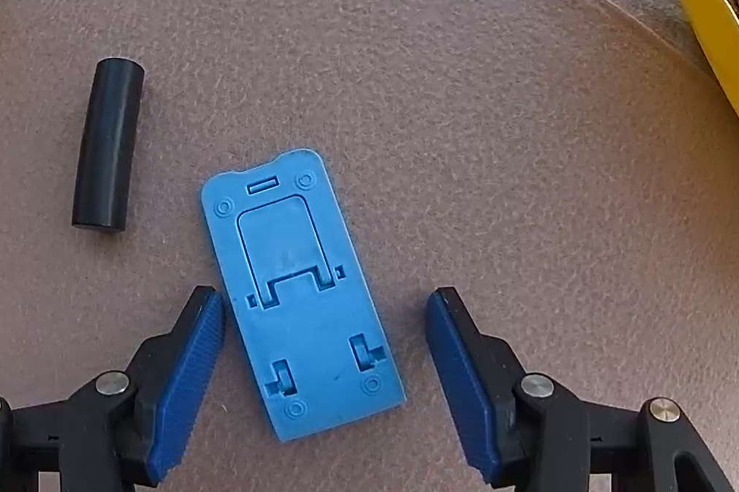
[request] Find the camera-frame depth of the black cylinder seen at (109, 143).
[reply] Measured from the camera, the black cylinder seen at (109, 143) is 0.121 m away.
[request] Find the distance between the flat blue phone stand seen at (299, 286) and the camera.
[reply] The z-distance from the camera to the flat blue phone stand seen at (299, 286) is 0.117 m.
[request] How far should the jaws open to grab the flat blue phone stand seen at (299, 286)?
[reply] A grasp on the flat blue phone stand seen at (299, 286) requires a jaw opening of about 0.037 m.
